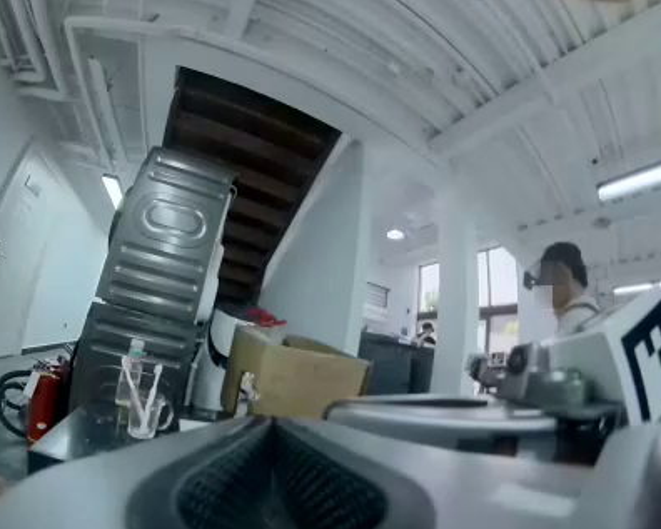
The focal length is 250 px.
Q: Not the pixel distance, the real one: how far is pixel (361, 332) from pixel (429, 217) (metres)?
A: About 2.0 m.
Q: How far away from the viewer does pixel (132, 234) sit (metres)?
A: About 0.9 m.
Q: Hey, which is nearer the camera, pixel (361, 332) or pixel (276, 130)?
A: Pixel (361, 332).
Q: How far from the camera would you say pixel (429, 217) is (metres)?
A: About 3.0 m.
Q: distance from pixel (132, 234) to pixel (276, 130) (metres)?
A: About 1.4 m.
